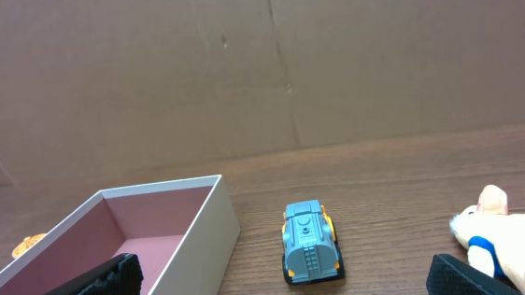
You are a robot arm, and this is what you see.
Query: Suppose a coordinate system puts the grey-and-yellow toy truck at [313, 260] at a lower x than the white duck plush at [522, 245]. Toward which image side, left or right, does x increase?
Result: Right.
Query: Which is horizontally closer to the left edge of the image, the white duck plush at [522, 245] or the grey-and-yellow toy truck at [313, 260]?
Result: The grey-and-yellow toy truck.
